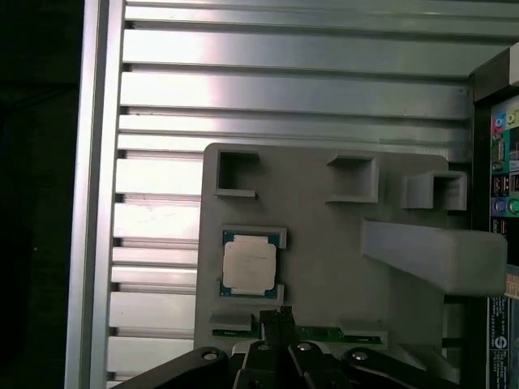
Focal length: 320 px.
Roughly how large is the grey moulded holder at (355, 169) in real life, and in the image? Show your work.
Physical size: about 3.8 cm
Opposite edges: (352, 202), (353, 152)
Size in pixels = sqrt((353 - 352)^2 + (202 - 152)^2) = 50 px
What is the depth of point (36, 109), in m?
1.11
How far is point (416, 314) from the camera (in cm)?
28.0
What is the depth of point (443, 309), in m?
0.29
